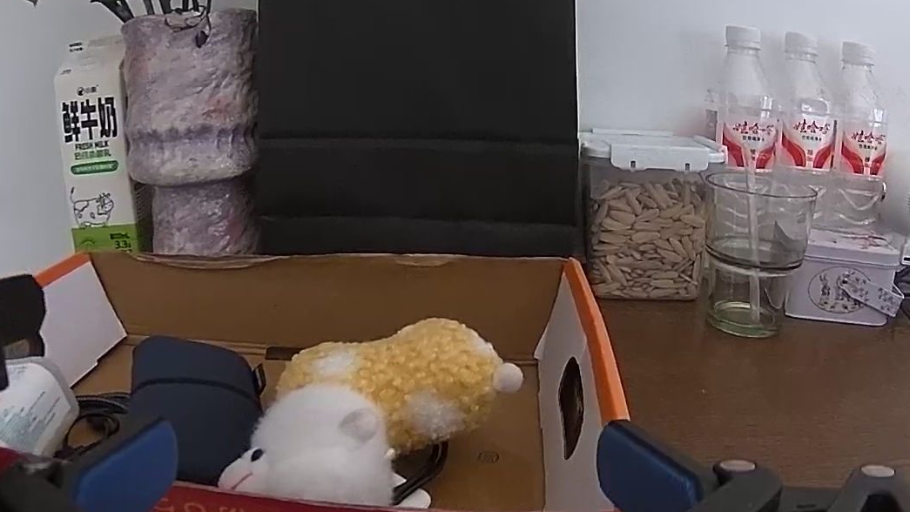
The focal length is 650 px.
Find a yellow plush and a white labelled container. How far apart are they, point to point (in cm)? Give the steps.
Yellow plush: pixel (433, 378), depth: about 26.7 cm
White labelled container: pixel (834, 256), depth: about 41.4 cm
Gap across the image: about 33.0 cm
Depth gap = 41.4 - 26.7 = 14.7 cm
Distance = sqrt(gap across the image^2 + depth gap^2) = sqrt(33.0^2 + 14.7^2) = 36.1 cm
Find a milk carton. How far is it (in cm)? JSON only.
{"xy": [104, 209], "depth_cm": 58.2}
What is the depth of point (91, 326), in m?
0.41
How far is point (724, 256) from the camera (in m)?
0.42
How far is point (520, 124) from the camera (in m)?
0.46
